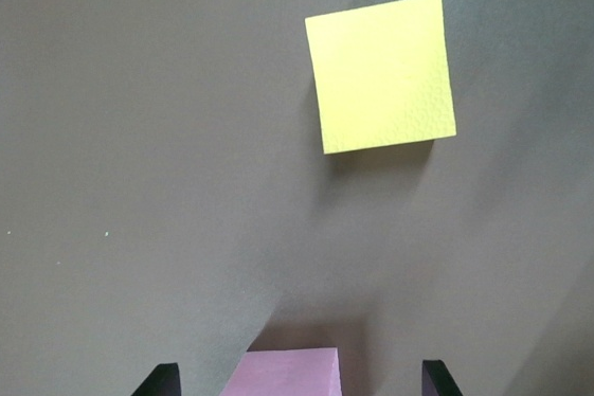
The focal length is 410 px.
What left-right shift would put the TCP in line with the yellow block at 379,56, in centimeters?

3.3 centimeters right or so.

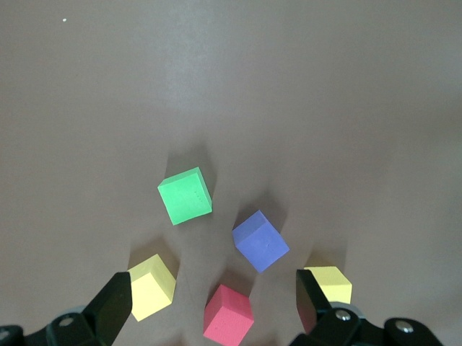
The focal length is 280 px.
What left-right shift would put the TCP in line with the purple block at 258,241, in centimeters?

5.2 centimeters right or so.

